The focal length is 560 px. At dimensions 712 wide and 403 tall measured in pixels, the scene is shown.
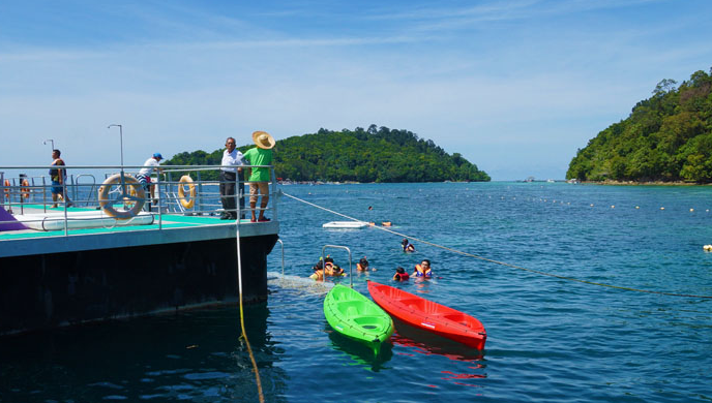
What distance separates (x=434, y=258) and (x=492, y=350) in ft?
53.3

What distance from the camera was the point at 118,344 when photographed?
1244 cm

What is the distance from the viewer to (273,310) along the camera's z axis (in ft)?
54.5

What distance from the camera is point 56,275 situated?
39.8 feet

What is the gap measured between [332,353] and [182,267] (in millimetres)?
4470

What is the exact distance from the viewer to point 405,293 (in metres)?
16.7

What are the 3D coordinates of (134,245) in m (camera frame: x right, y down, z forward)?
(-5.10, 1.02, 12.78)

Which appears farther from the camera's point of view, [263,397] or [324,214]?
[324,214]

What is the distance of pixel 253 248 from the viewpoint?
1502 centimetres

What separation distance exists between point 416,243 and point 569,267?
37.3 feet

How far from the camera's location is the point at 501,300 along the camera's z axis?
1921 centimetres

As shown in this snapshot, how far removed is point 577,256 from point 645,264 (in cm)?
352

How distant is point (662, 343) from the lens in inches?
552

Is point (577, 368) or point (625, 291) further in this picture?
point (625, 291)

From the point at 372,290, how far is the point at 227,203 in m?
5.06

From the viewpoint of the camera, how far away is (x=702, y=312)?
56.9ft

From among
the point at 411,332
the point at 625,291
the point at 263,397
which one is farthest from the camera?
the point at 625,291

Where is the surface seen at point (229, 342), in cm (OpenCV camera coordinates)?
(-300, 335, 1316)

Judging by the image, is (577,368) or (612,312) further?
(612,312)

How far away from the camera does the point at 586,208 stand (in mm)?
73656

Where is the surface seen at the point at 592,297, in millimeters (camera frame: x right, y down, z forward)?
(8389, 3406, 19725)

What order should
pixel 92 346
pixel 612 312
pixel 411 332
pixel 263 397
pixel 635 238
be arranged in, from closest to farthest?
pixel 263 397
pixel 92 346
pixel 411 332
pixel 612 312
pixel 635 238

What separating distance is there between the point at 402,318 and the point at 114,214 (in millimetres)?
7718
